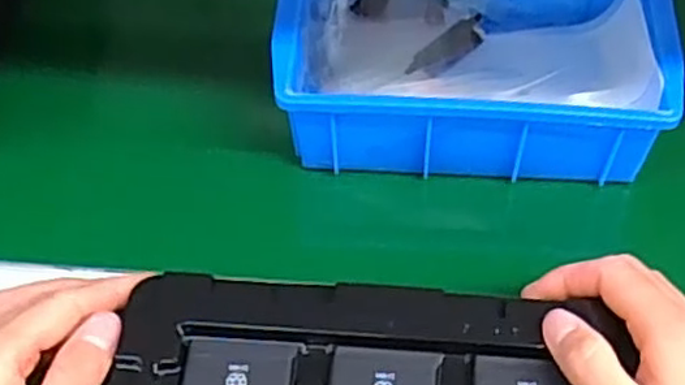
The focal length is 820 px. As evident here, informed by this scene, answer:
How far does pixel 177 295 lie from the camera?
0.36 meters

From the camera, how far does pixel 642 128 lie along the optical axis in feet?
1.27

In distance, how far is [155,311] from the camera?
35.6cm

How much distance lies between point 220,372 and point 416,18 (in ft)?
0.79

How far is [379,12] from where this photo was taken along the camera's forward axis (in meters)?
0.48

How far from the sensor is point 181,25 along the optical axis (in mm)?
596

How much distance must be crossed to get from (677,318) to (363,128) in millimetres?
179

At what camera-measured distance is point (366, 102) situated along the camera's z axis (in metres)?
0.40

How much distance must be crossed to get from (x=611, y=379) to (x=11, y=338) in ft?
0.76

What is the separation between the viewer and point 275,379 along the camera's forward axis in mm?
338

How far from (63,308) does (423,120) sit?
184 mm

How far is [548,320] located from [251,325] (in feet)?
0.41

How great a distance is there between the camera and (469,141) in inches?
16.28

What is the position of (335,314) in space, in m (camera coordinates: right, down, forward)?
(-0.003, 0.052, 0.351)

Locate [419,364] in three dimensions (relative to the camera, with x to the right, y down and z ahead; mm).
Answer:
(32, 72, 337)

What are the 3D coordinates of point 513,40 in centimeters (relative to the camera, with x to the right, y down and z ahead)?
(10.1, -8.9, 48.1)

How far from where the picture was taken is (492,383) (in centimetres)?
33.1
